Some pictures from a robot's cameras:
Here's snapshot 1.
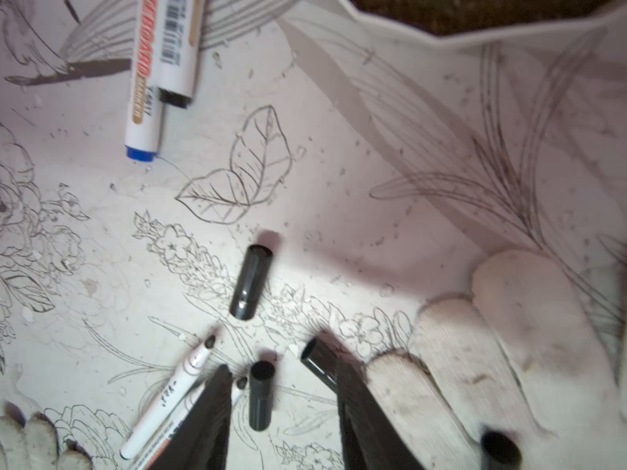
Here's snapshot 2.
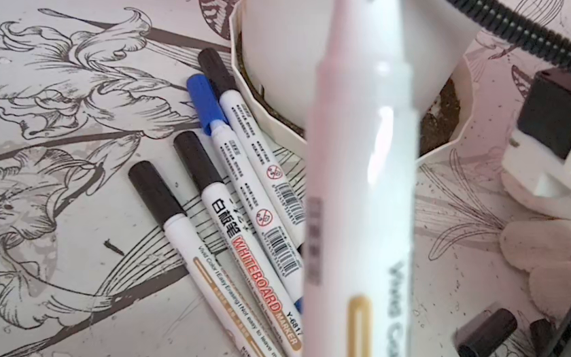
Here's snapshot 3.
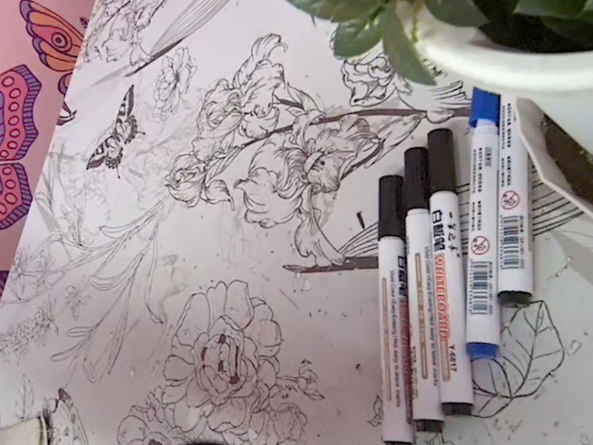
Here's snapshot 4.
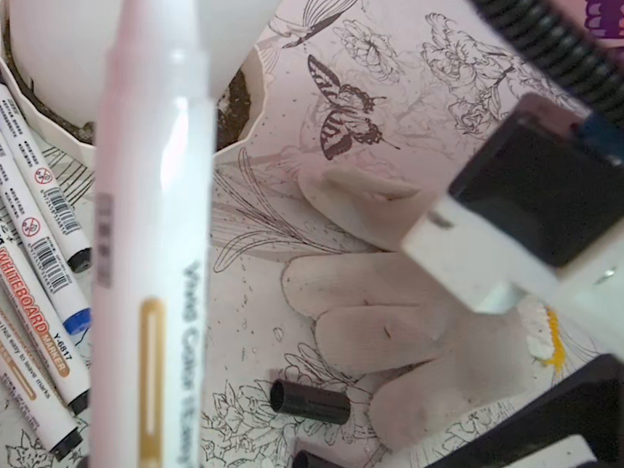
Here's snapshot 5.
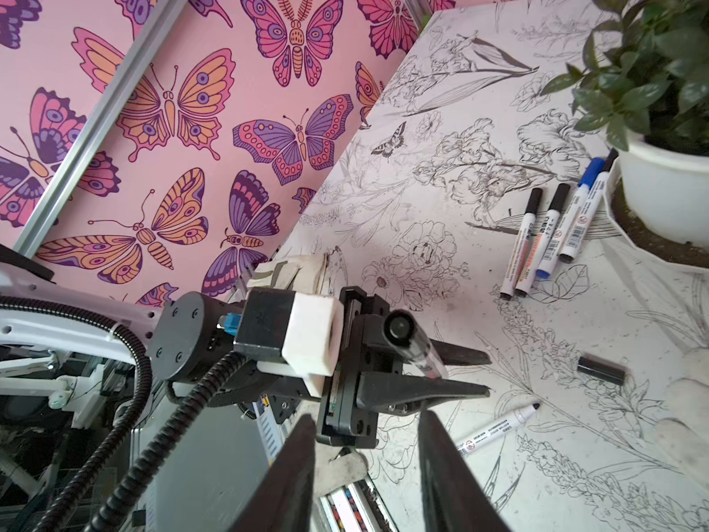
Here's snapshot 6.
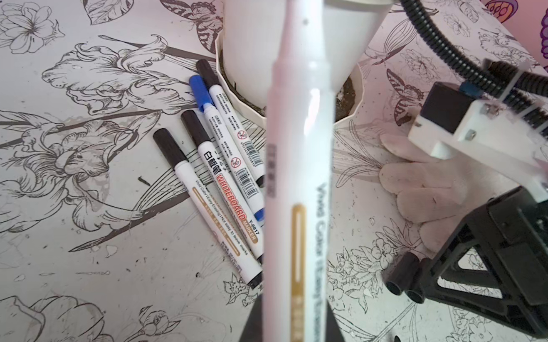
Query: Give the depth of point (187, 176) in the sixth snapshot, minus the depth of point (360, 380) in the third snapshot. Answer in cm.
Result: -13 cm
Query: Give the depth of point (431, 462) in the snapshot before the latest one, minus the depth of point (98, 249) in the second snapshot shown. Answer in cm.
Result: -15 cm
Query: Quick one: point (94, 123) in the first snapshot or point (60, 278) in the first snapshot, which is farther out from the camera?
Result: Point (60, 278) in the first snapshot
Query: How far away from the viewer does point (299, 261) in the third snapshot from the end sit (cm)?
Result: 28 cm
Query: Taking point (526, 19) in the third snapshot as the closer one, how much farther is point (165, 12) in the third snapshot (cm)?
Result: 37 cm
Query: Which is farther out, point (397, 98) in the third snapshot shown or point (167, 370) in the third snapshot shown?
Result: Point (167, 370) in the third snapshot shown
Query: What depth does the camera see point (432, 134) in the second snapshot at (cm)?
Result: 29 cm
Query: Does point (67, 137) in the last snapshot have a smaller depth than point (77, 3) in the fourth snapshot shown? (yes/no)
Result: No
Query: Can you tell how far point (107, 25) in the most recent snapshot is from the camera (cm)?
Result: 29 cm
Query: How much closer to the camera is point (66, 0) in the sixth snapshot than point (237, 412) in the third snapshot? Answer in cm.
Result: 10 cm
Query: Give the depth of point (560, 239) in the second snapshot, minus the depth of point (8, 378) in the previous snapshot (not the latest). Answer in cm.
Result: -77 cm
